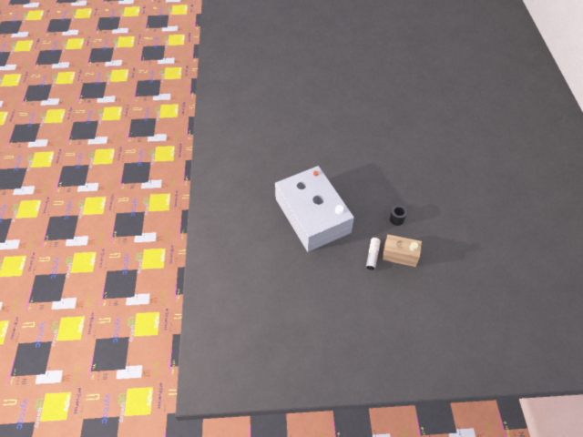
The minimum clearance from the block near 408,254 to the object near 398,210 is 51 mm.
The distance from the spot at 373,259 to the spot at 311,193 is 181 mm.
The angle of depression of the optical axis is 56°.
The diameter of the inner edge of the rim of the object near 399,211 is 22 mm.
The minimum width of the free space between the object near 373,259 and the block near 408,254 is 10 mm.
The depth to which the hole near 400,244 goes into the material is 4 mm.
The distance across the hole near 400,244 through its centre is 18 mm.
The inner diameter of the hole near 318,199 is 24 mm.
